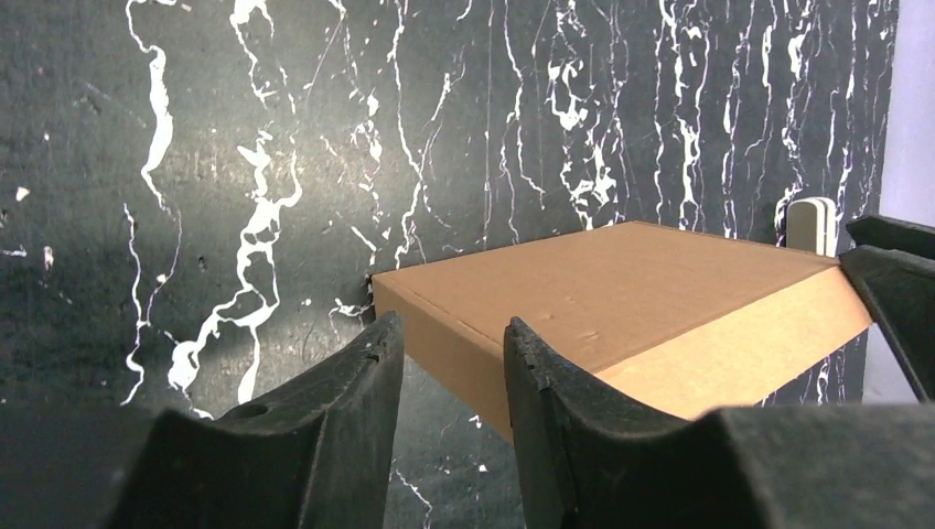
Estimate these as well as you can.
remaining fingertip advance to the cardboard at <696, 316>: 2 cm.
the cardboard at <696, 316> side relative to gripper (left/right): Right.
